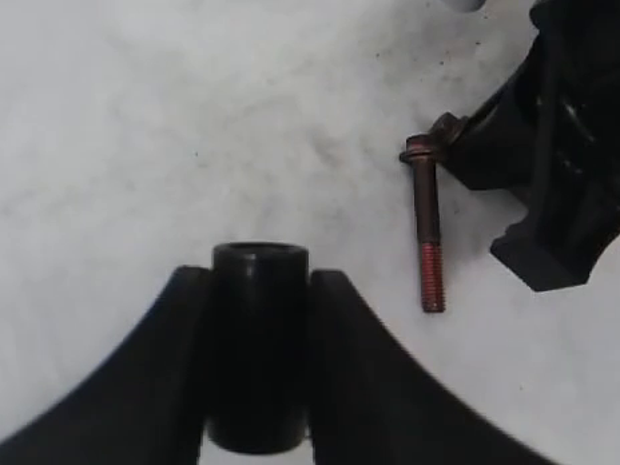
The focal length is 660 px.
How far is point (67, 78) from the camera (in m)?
0.284
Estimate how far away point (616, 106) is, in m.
0.196
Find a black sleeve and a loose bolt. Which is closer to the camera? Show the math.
Black sleeve: pixel (258, 361), depth ≈ 10.7 cm
Loose bolt: pixel (425, 229), depth ≈ 27.7 cm
Depths: 10.7 < 27.7
Answer: black sleeve
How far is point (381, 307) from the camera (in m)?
0.270
